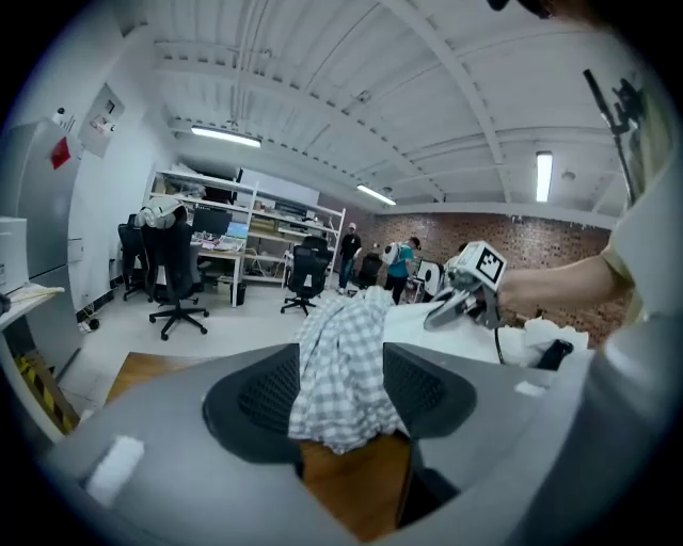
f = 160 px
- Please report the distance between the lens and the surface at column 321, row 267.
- It's 176.5 cm away.
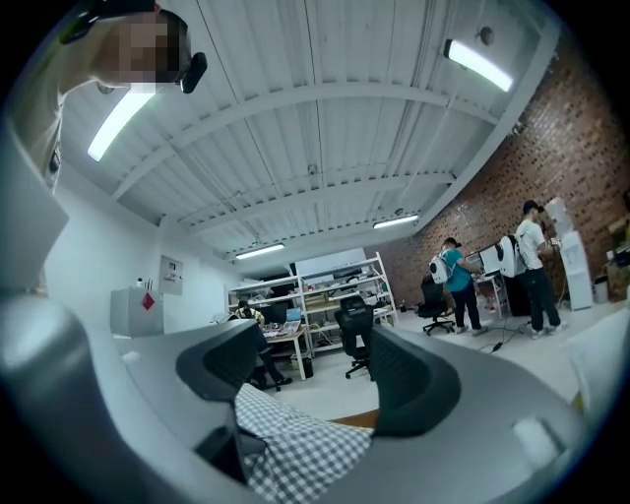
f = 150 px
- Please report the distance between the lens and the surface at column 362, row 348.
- It's 143.8 cm away.
